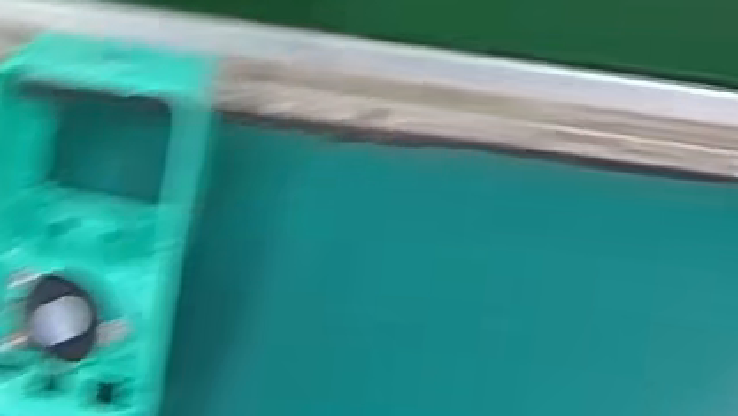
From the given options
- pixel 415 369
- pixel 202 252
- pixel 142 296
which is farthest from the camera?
pixel 415 369

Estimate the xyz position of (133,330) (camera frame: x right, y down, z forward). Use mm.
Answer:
(-89, 46, 380)

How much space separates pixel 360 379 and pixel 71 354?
32.7 centimetres

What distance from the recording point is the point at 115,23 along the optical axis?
0.404 metres

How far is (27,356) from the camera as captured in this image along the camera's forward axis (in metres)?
0.385

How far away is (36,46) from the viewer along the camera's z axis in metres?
0.379

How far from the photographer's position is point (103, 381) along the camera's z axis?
384 mm

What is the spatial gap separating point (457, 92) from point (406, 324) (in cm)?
28.5

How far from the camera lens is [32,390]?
38.2cm

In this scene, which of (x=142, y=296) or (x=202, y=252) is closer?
(x=142, y=296)

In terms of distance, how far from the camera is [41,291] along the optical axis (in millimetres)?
377

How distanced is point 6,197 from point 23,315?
0.046m

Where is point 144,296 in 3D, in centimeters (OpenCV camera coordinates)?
(-8.5, 3.3, 38.0)

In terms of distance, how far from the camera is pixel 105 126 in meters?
0.407

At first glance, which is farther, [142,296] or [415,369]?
[415,369]

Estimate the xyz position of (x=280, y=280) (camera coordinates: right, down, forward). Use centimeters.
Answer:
(-5.9, 4.7, 66.7)

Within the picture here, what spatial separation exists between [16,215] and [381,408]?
0.363m

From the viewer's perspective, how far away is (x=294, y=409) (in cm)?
66.8

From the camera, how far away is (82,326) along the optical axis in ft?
1.257

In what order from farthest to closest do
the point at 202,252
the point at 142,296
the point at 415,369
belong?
the point at 415,369
the point at 202,252
the point at 142,296

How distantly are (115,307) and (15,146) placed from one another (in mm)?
73

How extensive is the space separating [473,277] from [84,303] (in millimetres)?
384
